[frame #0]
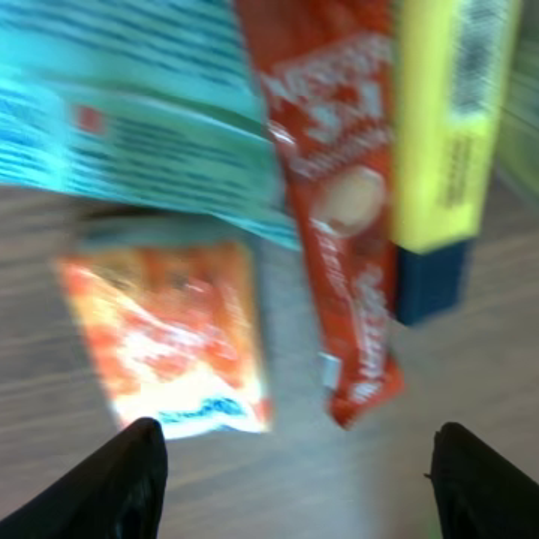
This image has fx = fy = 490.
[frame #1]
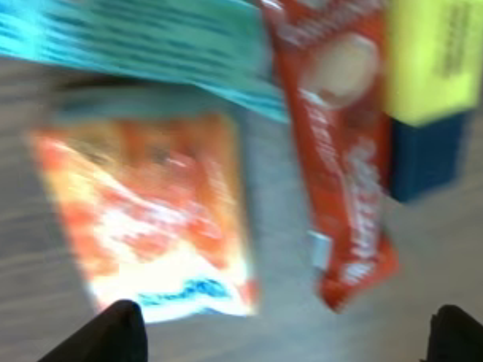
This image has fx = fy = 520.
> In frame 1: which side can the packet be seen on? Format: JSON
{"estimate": "left"}
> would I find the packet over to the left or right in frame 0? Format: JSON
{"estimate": "left"}
